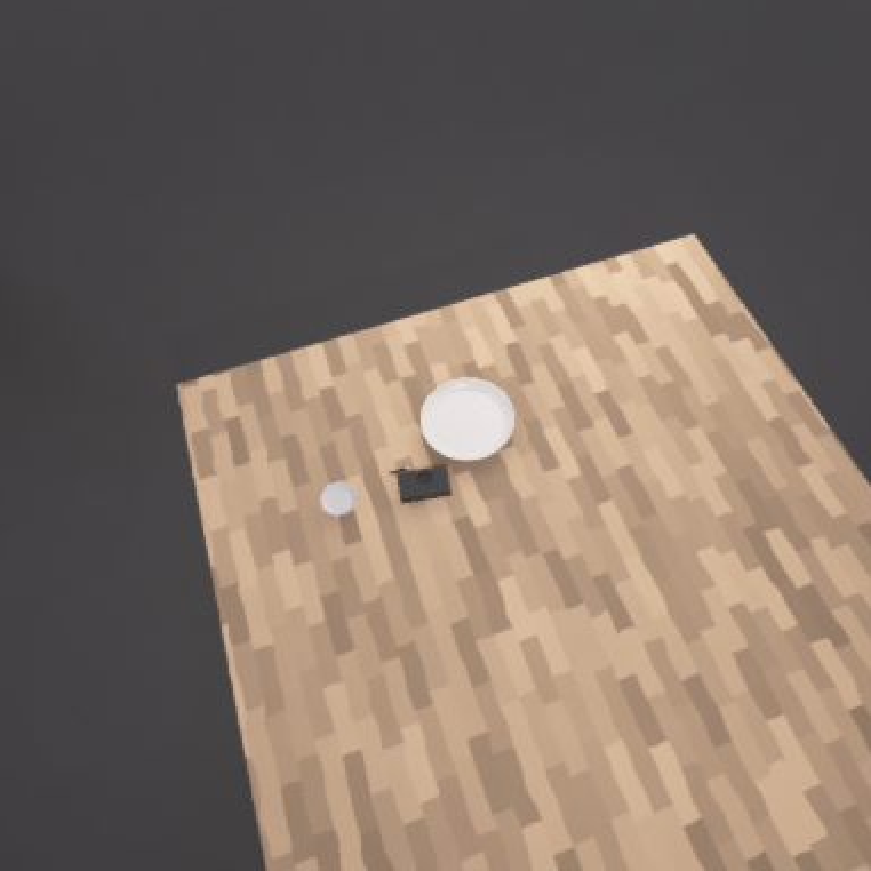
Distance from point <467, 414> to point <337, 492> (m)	0.22
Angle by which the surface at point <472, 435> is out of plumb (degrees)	90
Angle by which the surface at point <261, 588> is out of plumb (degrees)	90
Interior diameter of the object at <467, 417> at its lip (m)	0.13
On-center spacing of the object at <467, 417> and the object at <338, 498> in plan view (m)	0.22
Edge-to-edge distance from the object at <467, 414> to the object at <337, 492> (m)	0.12
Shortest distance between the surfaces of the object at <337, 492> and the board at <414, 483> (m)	0.06
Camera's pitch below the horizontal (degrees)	62
